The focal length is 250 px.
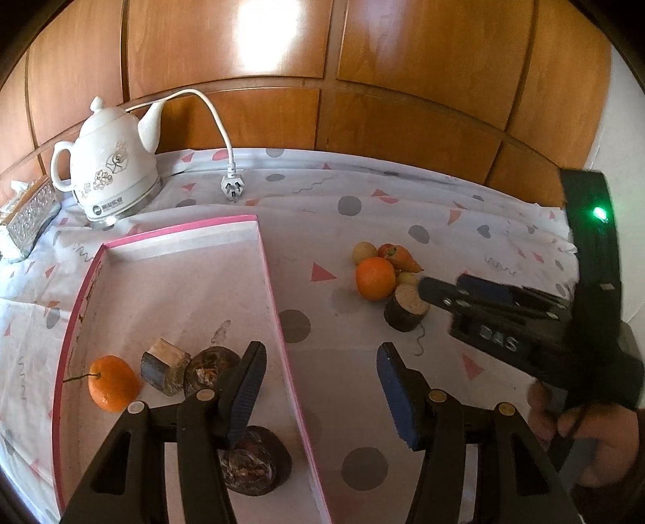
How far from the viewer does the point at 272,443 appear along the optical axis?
11.0cm

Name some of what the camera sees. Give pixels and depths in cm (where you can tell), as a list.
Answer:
- round orange (110,382)
- shallow pink-rimmed box (245,302): 19.7 cm

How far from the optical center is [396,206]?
1.008ft

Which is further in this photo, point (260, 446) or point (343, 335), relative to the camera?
point (343, 335)

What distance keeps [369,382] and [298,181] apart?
301mm

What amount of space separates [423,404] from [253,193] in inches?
12.94

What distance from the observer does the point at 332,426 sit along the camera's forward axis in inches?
5.59

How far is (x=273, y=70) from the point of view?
281 mm

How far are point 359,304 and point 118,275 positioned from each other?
0.25m

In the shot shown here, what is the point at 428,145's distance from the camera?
1.279ft

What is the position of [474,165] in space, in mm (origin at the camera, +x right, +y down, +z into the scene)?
(330, -246, 411)

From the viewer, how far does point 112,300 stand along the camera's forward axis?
0.18m

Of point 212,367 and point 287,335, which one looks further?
point 287,335

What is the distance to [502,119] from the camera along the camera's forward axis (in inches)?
12.66

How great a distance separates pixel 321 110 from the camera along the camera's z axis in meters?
0.35

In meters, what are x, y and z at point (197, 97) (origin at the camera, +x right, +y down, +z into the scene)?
(-0.209, -0.312, 0.297)

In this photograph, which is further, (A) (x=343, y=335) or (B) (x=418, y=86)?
(B) (x=418, y=86)

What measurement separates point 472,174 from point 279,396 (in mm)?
545
